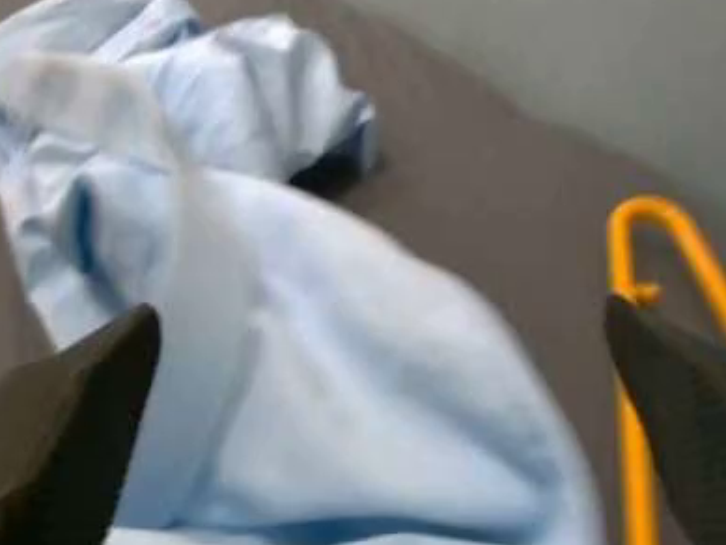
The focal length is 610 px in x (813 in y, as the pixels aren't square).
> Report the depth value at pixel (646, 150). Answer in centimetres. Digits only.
52.2
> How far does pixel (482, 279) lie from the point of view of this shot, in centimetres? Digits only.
39.2
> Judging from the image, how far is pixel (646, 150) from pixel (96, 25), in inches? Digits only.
17.9
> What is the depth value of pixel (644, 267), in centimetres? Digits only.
38.3
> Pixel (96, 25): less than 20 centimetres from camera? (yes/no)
No
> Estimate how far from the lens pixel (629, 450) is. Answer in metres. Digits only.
0.299
